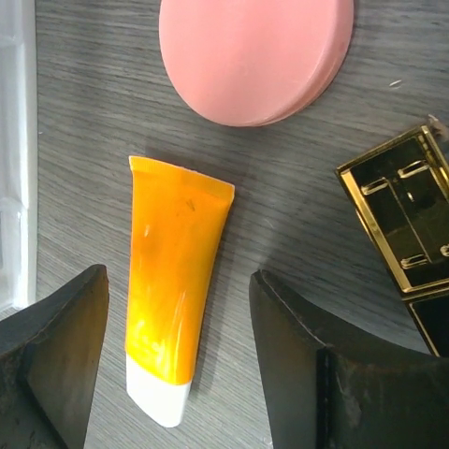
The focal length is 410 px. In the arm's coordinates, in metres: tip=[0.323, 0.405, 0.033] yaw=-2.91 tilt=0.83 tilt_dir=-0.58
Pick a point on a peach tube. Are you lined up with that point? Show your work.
Peach tube: pixel (183, 198)
Going straight down, the gripper lands at: (184, 274)
Error right in the picture ≈ -0.001 m
Error up in the picture ≈ 0.029 m
Picture right, in the arm's axes = (cos(yaw), sin(yaw)) = (cos(-2.91), sin(-2.91)) = (-0.973, -0.230)
Picture up, in the arm's axes = (-sin(yaw), cos(yaw)) = (0.230, -0.973)
Move = error right * picture right + error up * picture up = -0.001 * (-0.973, -0.230) + 0.029 * (0.230, -0.973) = (0.008, -0.028) m
New position = tip + move = (0.323, 0.405) + (0.008, -0.028) = (0.331, 0.377) m
Length of the move = sqrt(0.008^2 + (-0.028)^2) = 0.029 m
Lined up (within 0.02 m)? 0.029 >= 0.02, so no
